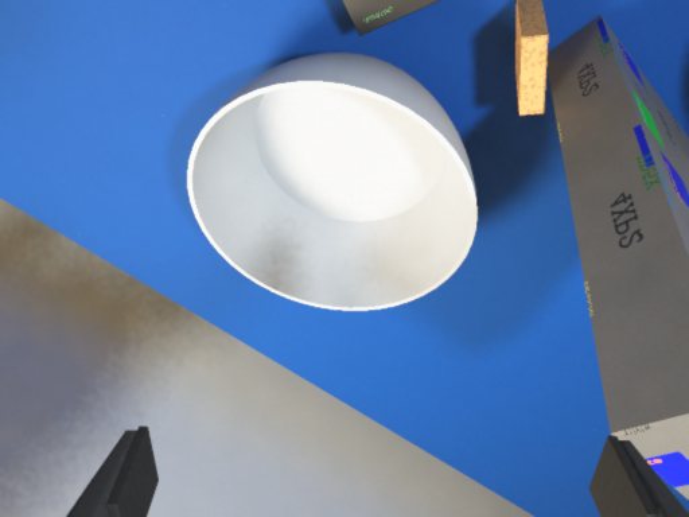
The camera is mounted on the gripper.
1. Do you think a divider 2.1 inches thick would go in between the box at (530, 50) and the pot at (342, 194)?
No
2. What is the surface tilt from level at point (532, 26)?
90°
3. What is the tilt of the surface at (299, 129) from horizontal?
0°
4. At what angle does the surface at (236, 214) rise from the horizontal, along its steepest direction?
77°
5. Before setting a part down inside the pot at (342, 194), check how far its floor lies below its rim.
3.0 inches
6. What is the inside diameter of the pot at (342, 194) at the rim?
7.0 inches
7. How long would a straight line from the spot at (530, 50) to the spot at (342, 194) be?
7.6 inches
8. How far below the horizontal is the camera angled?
44°
